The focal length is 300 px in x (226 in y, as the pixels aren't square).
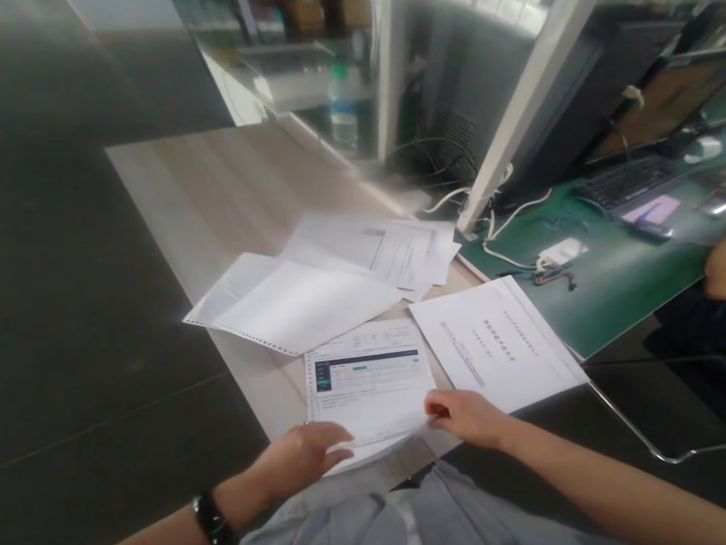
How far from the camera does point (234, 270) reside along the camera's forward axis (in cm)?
64.8

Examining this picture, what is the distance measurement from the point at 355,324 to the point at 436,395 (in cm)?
24.1

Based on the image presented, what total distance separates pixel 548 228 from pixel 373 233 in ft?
1.391

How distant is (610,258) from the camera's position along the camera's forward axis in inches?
23.82

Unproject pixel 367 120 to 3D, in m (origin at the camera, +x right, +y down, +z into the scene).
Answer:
(0.021, -0.490, 0.796)

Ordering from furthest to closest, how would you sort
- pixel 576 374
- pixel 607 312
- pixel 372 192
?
pixel 372 192, pixel 607 312, pixel 576 374

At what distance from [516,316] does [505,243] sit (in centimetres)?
23.2

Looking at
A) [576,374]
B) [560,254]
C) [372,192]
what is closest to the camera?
[576,374]

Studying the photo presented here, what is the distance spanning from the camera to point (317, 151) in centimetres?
87.1

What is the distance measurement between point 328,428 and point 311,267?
39.6 centimetres

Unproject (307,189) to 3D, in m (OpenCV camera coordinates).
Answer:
(-0.129, -0.271, 0.806)

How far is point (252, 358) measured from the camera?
0.524 m

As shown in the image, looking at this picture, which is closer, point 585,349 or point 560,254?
point 585,349

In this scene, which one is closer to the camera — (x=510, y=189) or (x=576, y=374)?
(x=576, y=374)

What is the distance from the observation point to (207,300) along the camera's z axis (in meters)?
0.606

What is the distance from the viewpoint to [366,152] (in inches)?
32.28

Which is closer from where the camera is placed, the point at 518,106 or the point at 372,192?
the point at 518,106

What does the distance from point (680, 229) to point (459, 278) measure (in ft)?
2.127

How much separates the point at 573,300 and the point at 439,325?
0.295 metres

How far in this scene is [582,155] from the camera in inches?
26.48

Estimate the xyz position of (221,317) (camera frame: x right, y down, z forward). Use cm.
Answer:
(-25.3, 11.2, 58.0)

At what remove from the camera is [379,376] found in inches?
19.35

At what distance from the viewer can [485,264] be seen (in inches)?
24.23
